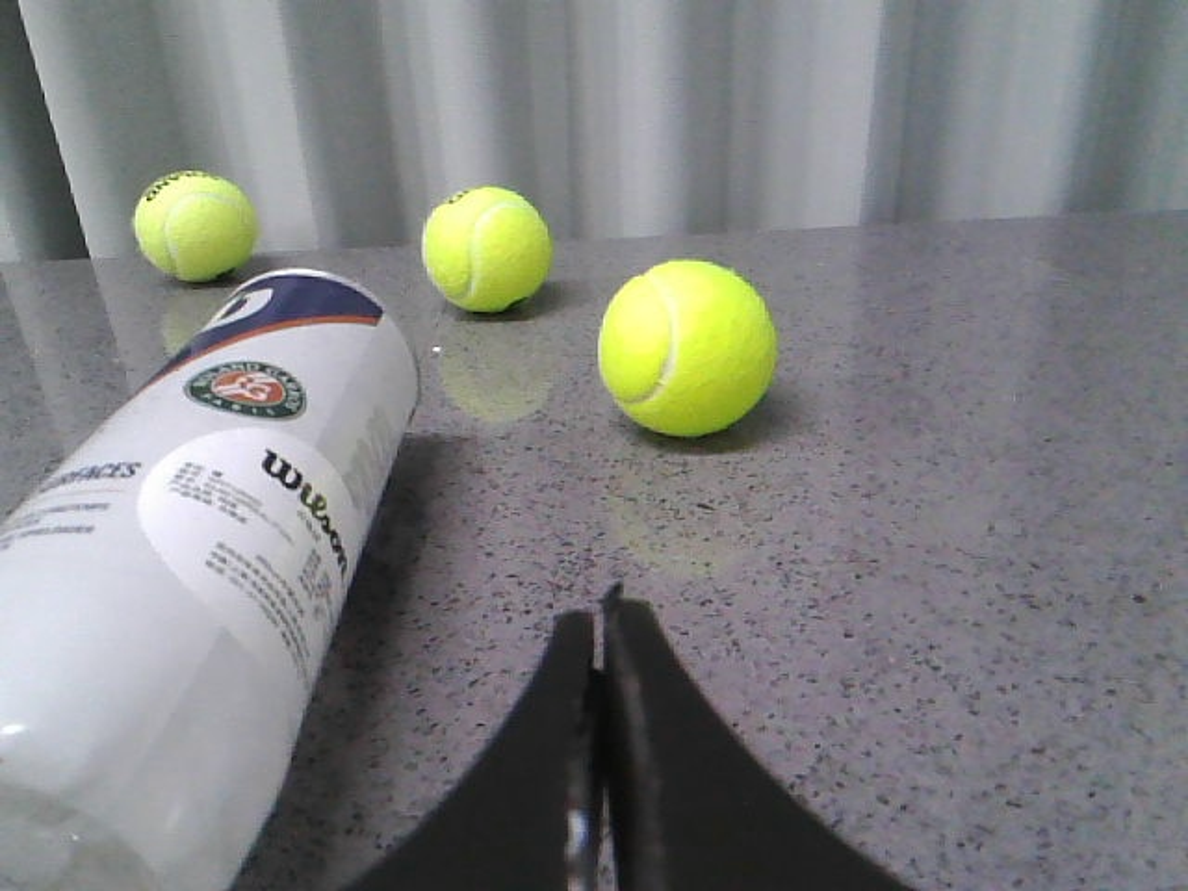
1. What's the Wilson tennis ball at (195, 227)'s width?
6.8 centimetres
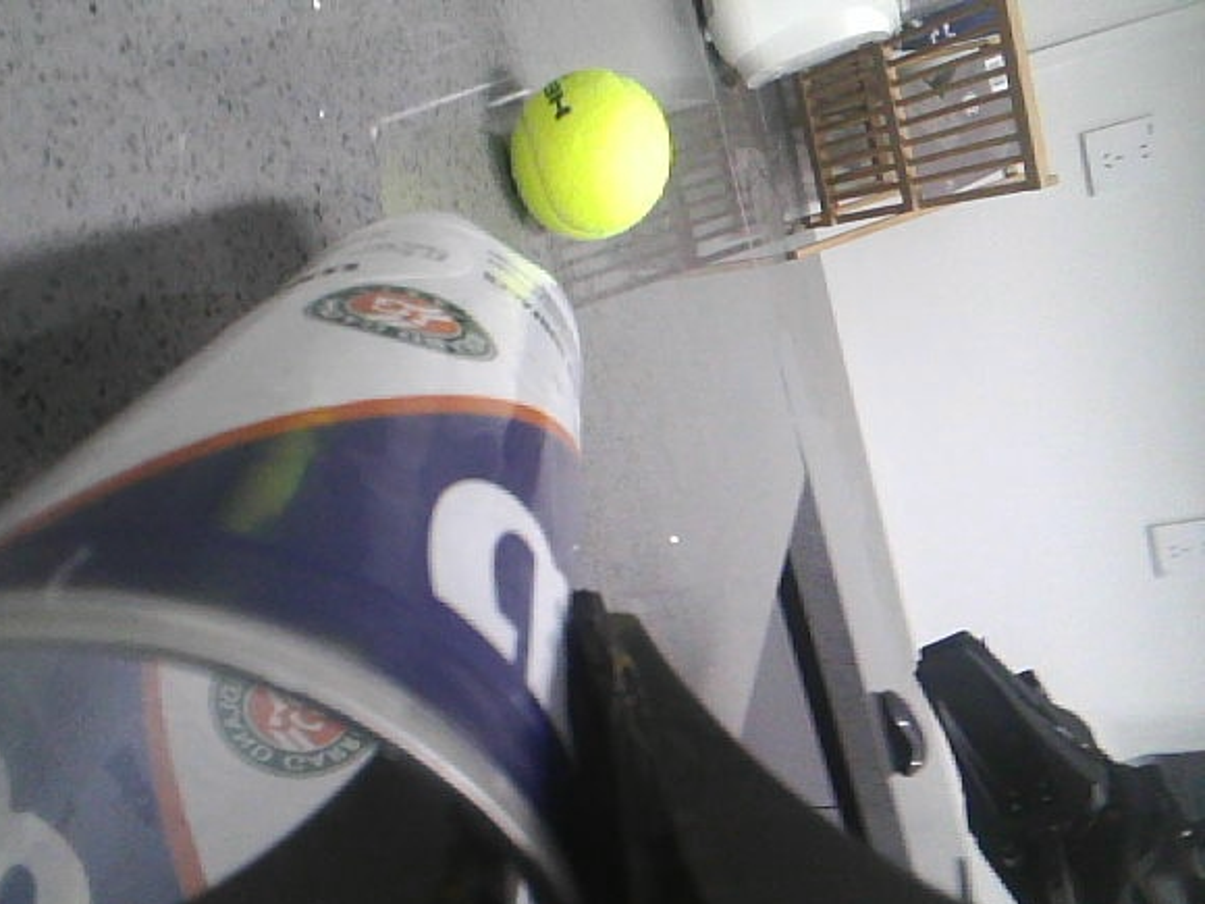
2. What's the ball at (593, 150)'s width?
6.5 centimetres
